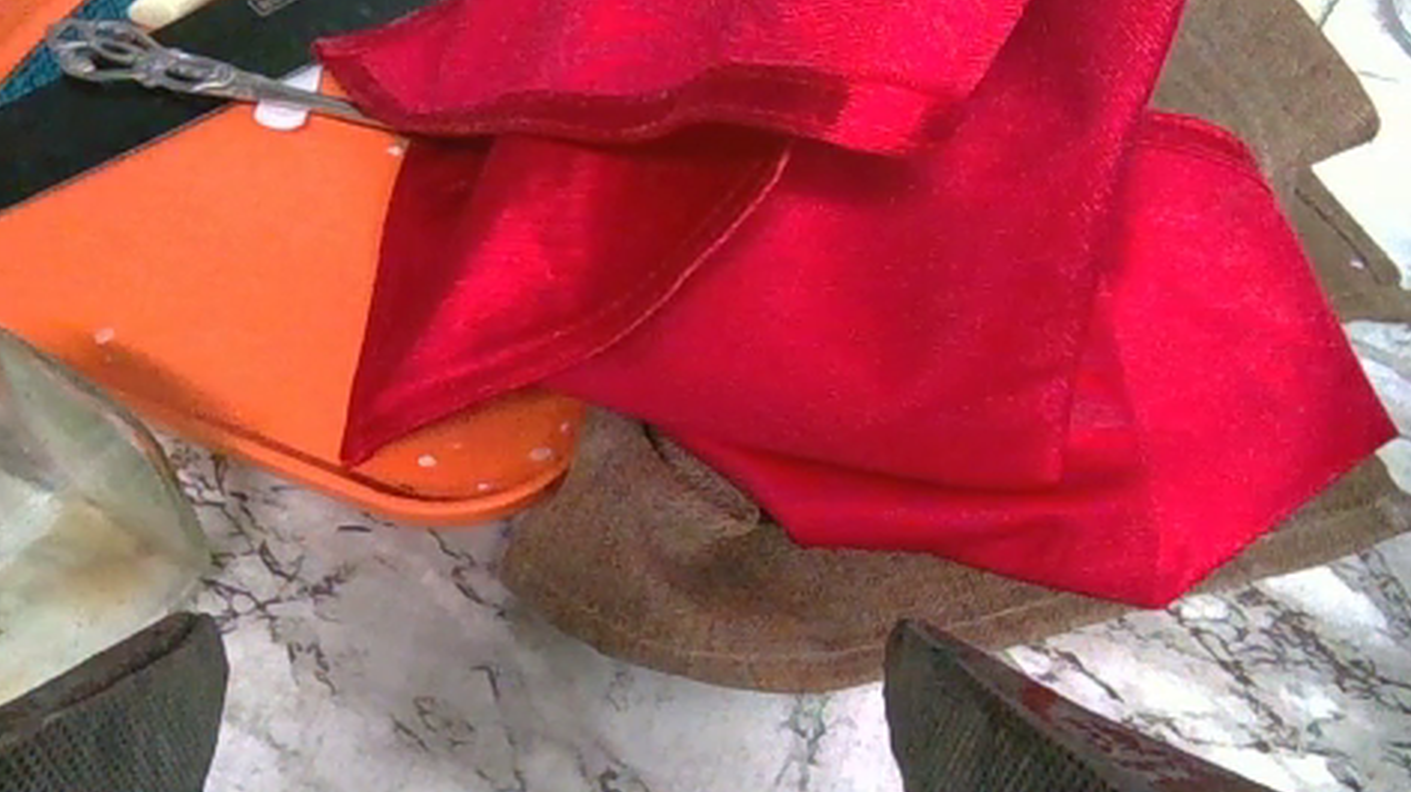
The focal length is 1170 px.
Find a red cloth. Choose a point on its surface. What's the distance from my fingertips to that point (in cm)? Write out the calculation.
Where the fingertips would meet: at (512, 641), depth ≈ 15.0 cm
Red cloth: at (805, 180), depth ≈ 18.7 cm
Forward = object depth − fingertip depth = 18.7 − 15.0 = 3.7 cm
Right of the fingertips ≈ 4.5 cm
Down from the fingertips ≈ -6.9 cm
Distance = √(forward² + right² + down²) = √(3.7² + 4.5² + (-6.9)²) = 9.0 cm
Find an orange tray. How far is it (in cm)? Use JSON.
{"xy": [198, 273], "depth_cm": 28.5}
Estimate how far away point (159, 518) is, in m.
0.225
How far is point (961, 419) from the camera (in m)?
0.207
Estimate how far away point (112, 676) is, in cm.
11.9
